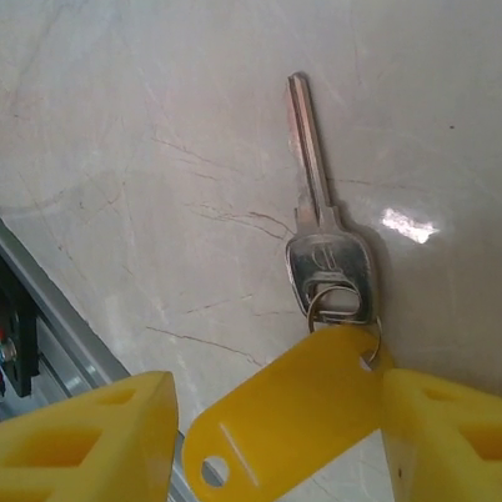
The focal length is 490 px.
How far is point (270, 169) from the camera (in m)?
0.111
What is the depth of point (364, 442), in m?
0.106
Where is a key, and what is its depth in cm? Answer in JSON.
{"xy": [326, 255], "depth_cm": 10.2}
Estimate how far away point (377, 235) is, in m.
0.094
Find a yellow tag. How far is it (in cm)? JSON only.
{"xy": [309, 407], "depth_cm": 9.0}
